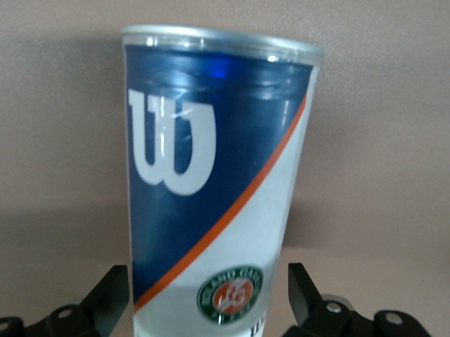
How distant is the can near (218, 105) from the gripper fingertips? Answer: That's about 11.2 cm.
